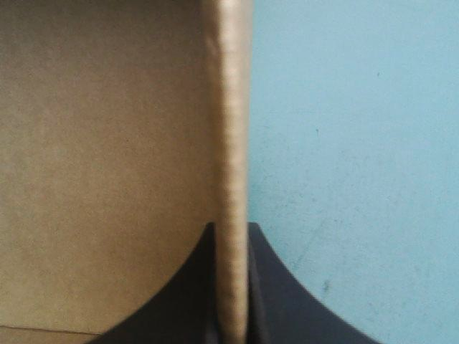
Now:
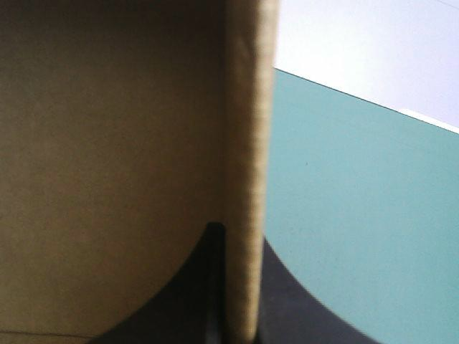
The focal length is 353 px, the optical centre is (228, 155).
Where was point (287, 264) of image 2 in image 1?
[343, 201]
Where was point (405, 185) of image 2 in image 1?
out of view
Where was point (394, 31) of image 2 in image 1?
out of view
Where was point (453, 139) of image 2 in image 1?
out of view
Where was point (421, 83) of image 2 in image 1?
out of view
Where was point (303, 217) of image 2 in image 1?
[367, 143]
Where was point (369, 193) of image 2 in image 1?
out of view
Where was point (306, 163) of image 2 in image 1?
[374, 73]
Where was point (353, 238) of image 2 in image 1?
[437, 166]
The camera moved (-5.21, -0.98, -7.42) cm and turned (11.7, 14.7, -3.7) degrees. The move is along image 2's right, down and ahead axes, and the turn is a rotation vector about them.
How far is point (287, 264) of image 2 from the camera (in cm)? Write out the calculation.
Same point in image 1: (343, 201)
Lens distortion: small
Corrected for the turn = (343, 201) rotated by (-11.7, -14.7, 3.7) degrees = (246, 278)
Disparity in x = 246 - 287 = -41 px
Pixels from centre = 246 - 228 = 18 px
Depth = (focal length × move right - pixels from centre × move ahead) / disparity = (353 × (-5.21) - 18 × (-7.42)) / (-41) = (-1839.13 - (-133.56)) / (-41) = -1705.57 / (-41) = 41.6 cm
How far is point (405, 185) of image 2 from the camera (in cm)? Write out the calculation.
Same point in image 1: out of view, so can't triangulate
Depth ≈ 50.3 cm
